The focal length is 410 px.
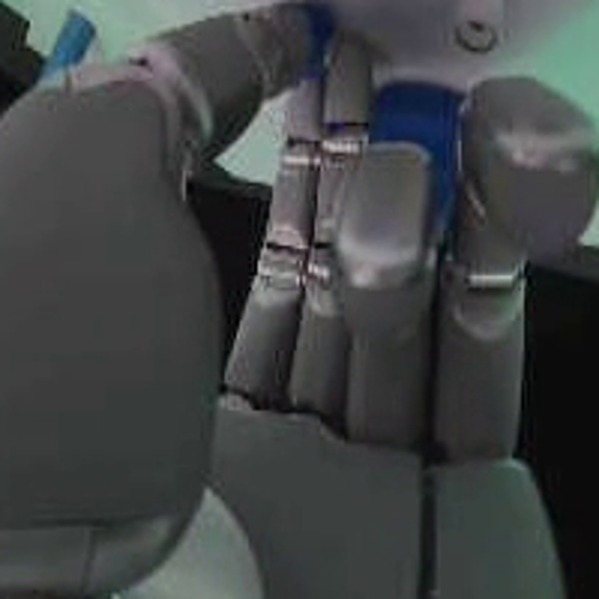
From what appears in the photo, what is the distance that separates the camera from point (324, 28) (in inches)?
4.55

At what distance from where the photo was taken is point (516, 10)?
0.276ft

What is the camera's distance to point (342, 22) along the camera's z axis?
11.7 centimetres

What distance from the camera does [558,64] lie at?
93 mm

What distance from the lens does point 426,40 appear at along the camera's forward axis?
0.109 meters

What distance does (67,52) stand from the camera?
151 mm

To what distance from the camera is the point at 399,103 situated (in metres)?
0.132
